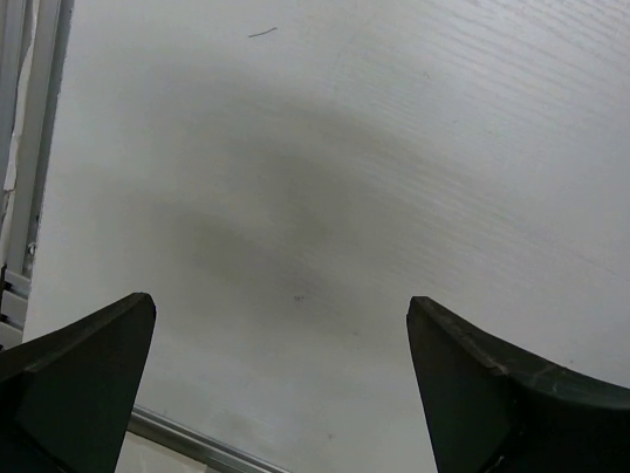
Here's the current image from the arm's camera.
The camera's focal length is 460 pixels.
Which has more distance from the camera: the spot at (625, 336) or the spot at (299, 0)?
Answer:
The spot at (625, 336) is the farther one.
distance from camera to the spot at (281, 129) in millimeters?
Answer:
That's 223 millimetres.
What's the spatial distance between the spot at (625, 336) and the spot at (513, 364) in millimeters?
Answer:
The distance is about 198 millimetres.
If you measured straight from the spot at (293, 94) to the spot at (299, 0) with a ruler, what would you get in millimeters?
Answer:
It's about 39 millimetres.
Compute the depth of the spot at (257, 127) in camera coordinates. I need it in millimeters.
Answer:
About 224 millimetres from the camera.
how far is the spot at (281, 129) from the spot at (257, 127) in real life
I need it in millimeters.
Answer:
It comes to 12 millimetres.
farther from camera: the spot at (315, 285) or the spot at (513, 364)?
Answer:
Probably the spot at (315, 285).
